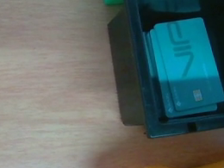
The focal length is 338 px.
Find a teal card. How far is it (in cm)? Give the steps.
Position in the image: (184, 64)
Opposite edges: (175, 22), (199, 107)
Size in the image = √((199 − 175)² + (107 − 22)²) = 88 px
True size ≈ 8.5 cm
Distance = focal length × true size / size in the image = 338 × 8.5 / 88 = 32.6 cm
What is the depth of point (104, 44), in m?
0.337
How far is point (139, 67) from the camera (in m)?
0.253
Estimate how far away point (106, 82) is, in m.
0.328
